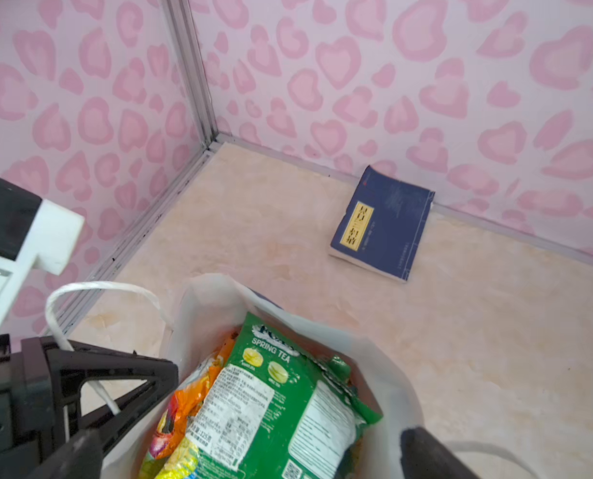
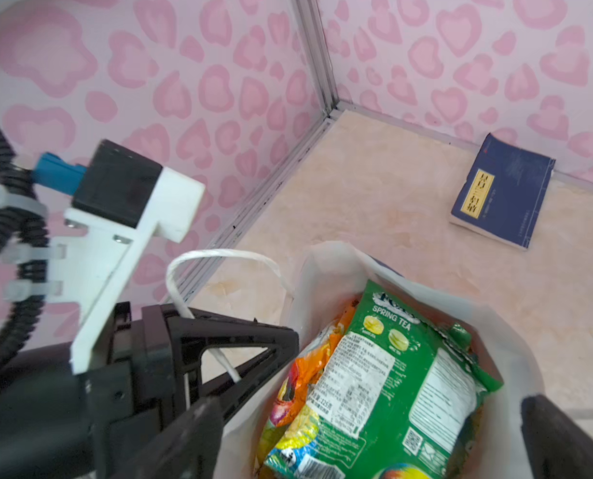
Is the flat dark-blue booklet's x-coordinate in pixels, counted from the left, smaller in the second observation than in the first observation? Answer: no
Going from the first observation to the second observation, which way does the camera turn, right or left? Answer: left
